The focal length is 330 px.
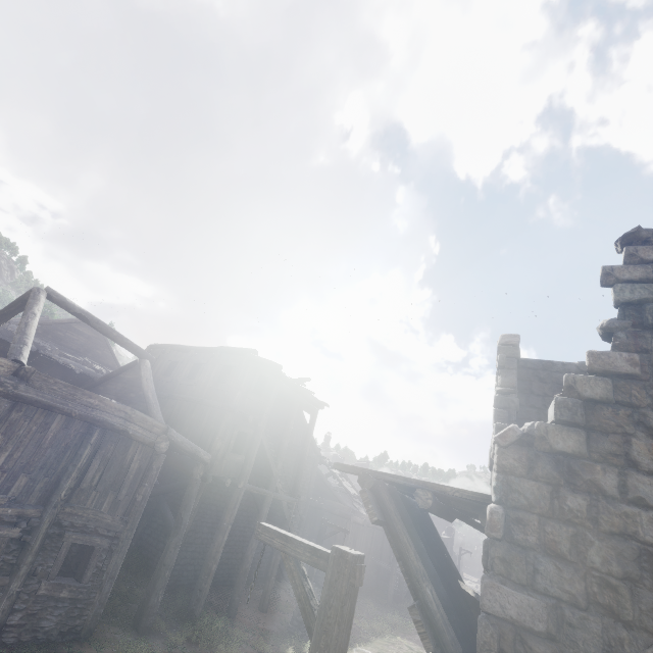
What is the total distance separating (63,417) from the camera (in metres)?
9.16

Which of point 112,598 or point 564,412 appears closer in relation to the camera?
point 564,412

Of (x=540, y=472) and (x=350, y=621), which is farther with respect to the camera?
(x=540, y=472)

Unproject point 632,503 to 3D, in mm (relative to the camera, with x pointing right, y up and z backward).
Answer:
(3733, -2162, -3988)

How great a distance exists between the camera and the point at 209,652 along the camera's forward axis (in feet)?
36.5

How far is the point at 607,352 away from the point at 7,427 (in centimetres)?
1280

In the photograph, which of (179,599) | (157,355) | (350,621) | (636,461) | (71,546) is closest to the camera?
(350,621)

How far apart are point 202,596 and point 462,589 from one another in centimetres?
1084

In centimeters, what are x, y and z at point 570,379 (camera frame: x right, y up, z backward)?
(363, -78, -485)

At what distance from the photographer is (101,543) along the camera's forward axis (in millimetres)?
9703

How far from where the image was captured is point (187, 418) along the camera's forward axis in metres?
15.5

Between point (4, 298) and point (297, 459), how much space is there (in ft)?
317

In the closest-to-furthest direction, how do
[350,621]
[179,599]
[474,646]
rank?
[350,621]
[474,646]
[179,599]

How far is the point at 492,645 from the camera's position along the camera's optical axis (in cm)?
381

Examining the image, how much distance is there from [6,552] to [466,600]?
11.0 m

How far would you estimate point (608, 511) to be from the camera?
4031 millimetres

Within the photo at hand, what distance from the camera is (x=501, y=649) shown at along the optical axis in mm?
3787

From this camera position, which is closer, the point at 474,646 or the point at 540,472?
the point at 540,472

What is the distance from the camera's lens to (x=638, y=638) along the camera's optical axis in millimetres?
3457

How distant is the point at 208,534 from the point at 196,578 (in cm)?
182

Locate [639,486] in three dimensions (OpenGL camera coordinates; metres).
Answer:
(3.87, -1.98, -4.04)

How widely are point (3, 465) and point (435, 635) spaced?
10.2 meters

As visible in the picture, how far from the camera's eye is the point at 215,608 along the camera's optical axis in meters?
14.5
